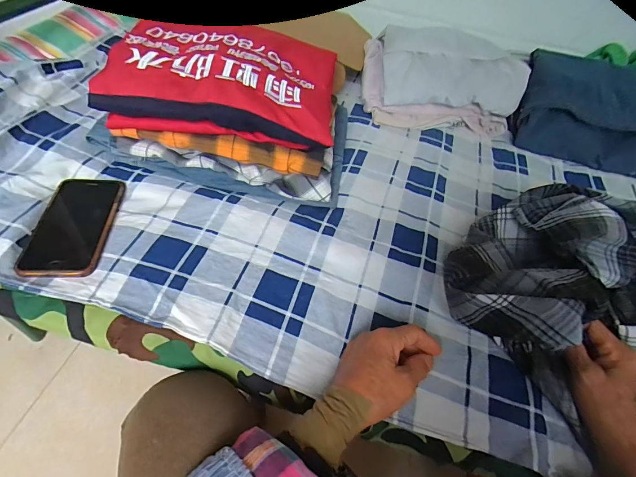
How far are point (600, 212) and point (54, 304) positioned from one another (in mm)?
680

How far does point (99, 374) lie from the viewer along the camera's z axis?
0.762m

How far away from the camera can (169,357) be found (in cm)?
36.5

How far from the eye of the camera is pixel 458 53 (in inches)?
27.85

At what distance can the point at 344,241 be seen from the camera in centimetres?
47.4

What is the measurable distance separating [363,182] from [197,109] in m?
0.272

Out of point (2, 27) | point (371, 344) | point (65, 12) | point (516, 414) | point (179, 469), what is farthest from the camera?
point (65, 12)

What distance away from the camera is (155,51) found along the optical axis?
484 millimetres

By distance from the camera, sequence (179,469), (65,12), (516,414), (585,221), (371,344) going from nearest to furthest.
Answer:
1. (179,469)
2. (371,344)
3. (516,414)
4. (585,221)
5. (65,12)

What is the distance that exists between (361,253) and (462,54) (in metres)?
0.529

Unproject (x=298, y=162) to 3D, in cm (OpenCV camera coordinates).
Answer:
(-2.8, -11.0, 49.2)

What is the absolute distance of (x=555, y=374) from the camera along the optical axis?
15.14 inches

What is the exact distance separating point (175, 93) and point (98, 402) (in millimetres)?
679

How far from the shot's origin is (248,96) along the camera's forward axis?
1.490 feet

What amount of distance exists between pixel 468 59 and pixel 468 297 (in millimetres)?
564

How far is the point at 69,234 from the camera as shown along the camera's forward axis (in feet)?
1.425

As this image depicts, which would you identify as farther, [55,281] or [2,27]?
[2,27]

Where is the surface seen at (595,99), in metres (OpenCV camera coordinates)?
(0.618, -0.309, 0.757)

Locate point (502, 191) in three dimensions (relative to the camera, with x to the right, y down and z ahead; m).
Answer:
(0.335, -0.084, 0.618)

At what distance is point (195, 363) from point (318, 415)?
0.149m

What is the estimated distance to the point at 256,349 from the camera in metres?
0.371

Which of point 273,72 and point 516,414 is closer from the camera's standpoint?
point 516,414

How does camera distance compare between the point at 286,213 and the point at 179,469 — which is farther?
the point at 286,213
